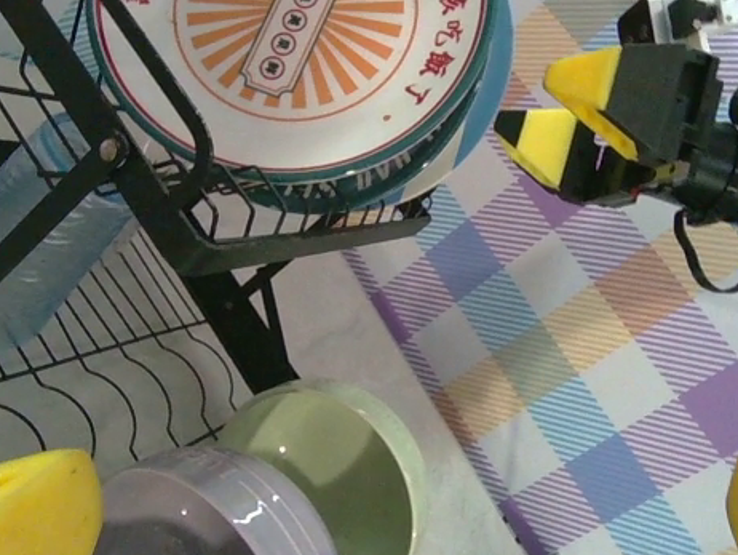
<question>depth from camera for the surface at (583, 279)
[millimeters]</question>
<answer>821 mm</answer>
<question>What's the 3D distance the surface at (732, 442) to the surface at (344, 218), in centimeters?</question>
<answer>64.7 cm</answer>
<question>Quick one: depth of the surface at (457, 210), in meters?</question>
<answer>0.907 m</answer>
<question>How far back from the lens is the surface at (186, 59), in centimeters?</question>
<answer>31.1 cm</answer>
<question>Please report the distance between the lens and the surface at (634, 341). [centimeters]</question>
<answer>78.9 cm</answer>
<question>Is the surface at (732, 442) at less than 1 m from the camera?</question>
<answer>Yes</answer>
